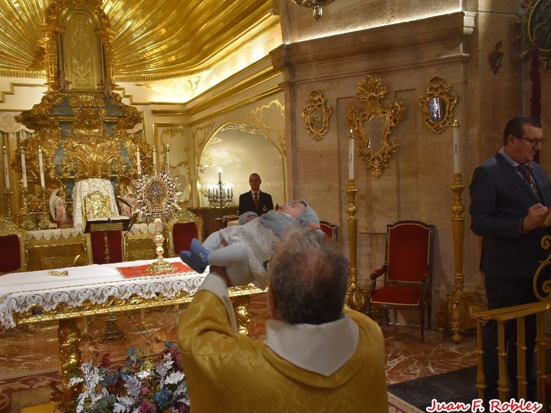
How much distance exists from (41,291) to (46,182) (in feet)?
23.9

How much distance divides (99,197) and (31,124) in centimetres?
217

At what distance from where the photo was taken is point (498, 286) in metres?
3.21

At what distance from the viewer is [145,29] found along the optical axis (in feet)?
39.7

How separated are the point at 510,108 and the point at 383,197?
1534 mm

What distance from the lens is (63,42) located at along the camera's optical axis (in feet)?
32.8

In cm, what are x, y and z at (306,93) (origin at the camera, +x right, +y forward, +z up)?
(37, 613, 135)

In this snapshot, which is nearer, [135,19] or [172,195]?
[172,195]

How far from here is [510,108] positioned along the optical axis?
17.1 feet

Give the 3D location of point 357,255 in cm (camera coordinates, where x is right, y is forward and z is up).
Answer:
(95, 595, -57)

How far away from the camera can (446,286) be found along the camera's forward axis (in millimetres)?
5394

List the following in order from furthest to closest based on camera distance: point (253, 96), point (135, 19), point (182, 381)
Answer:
point (135, 19) → point (253, 96) → point (182, 381)

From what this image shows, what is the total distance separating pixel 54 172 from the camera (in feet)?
31.6

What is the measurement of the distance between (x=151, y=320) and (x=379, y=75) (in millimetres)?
3899

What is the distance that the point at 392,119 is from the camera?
5.56 m

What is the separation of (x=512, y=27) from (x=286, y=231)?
15.7 ft

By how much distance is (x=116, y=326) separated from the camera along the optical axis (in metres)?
5.44

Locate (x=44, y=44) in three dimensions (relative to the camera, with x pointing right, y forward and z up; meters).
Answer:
(-4.60, 10.00, 3.22)

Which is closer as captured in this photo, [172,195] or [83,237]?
[172,195]

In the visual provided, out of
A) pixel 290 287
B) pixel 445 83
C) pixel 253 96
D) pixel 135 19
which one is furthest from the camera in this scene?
pixel 135 19

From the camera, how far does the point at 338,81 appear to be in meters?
5.90

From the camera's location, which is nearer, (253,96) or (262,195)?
(262,195)

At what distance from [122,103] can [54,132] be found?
4.88 ft
